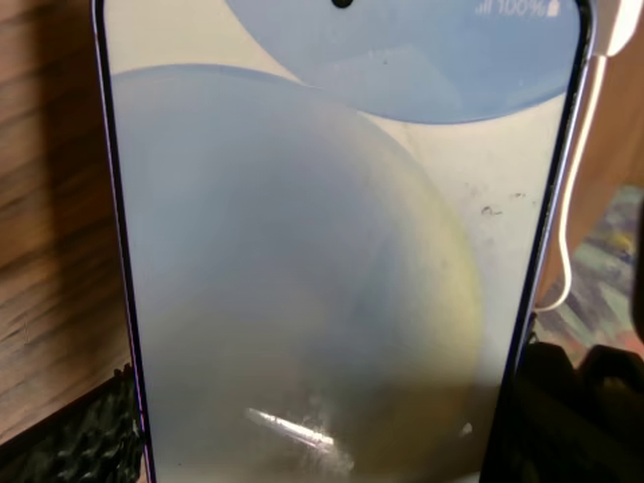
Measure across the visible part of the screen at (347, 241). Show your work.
Actual size ≈ 7.2 cm
Opposite edges: (121, 241), (545, 241)
Apparent size = 545 - 121 = 424 px
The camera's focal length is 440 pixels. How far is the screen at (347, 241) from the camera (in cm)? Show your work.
Depth = focal length × actual size / apparent size = 440 × 7.2 / 424 = 7.5 cm
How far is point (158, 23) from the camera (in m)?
0.061
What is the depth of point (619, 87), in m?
0.436
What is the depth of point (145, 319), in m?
0.077
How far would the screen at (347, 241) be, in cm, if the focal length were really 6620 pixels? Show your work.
Depth = focal length × actual size / apparent size = 6620 × 7.2 / 424 = 112.4 cm
